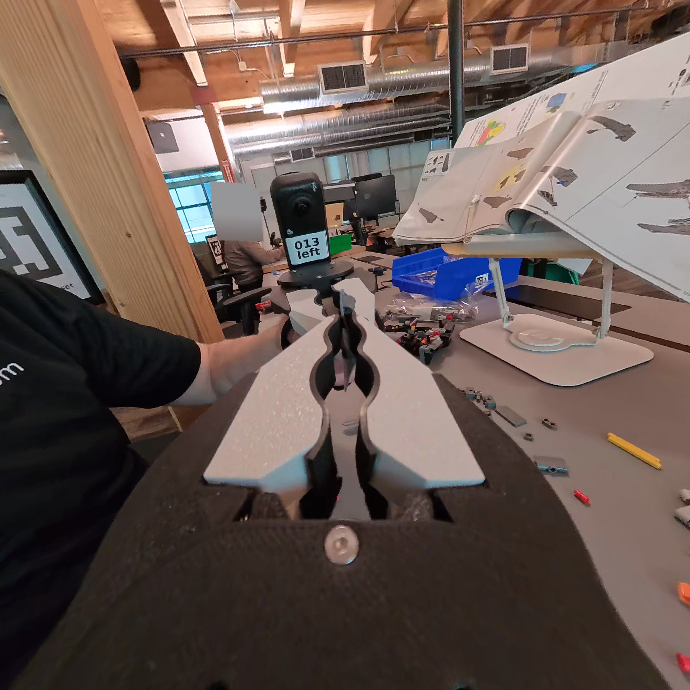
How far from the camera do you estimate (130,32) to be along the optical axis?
345.7 centimetres

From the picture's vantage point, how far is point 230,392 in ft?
0.28

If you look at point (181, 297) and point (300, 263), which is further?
point (181, 297)

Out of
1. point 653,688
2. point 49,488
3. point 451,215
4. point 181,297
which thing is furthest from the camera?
point 181,297

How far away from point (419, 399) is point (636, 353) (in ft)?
1.61

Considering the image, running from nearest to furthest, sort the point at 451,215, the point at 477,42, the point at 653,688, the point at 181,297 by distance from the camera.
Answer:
the point at 653,688, the point at 451,215, the point at 181,297, the point at 477,42

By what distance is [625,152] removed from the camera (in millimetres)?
328

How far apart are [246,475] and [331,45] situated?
6147mm

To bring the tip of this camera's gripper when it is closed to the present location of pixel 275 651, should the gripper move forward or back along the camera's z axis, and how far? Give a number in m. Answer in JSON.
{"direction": "back", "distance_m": 0.114}

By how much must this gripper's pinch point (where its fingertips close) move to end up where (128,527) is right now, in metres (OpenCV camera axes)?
(-0.042, 0.050, -0.097)

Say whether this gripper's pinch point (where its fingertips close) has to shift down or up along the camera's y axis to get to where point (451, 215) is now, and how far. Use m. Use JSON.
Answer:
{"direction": "up", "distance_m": 0.215}

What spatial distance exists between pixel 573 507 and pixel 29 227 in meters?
1.06

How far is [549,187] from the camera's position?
34.1cm

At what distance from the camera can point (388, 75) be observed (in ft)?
13.72

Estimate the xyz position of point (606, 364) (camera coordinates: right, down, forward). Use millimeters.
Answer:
(352, 26, 390)

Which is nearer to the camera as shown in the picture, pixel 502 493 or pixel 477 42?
pixel 502 493

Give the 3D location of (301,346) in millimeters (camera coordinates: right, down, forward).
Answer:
(-16, 1, 107)

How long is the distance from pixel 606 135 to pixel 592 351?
0.901 feet

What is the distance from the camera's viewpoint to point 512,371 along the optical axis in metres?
0.42

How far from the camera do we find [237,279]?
2.26 meters

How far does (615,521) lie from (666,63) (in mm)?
537

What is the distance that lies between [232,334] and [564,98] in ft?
5.09

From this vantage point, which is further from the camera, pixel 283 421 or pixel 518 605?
pixel 283 421

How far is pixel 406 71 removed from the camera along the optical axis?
4.23 metres

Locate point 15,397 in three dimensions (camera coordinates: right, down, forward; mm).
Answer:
(-289, 46, 254)

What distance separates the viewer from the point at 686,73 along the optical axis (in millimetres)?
340

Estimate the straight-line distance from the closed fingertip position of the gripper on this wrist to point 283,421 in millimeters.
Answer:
85
